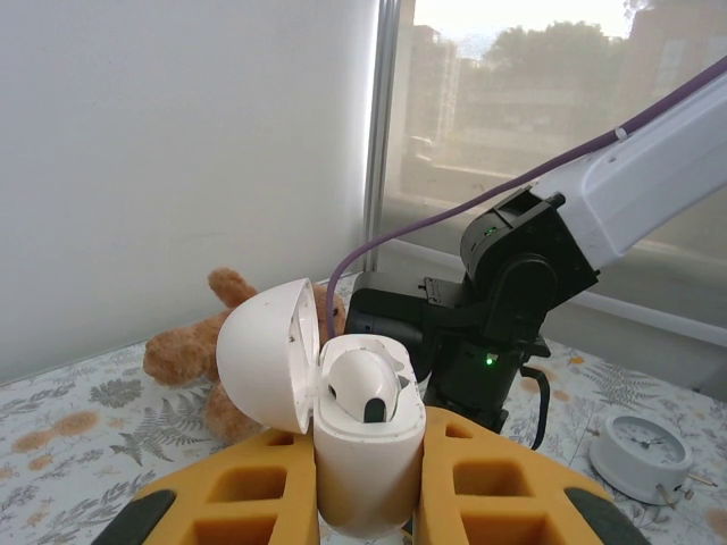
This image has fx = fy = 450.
where is the lid relative to the camera? answer as x, y, z in inches, using x right, y down, z forward.
(-0.6, 0.5, 3.1)
Give me the signed offset of the teddy bear from the camera along each of the axes x right, y down, z forward, in inches.
(-7.2, 3.3, 17.9)
Compute the position of the white earbud relative to the camera in inches. Axis convention: x right, y down, z forward.
(0.0, 0.8, 3.1)
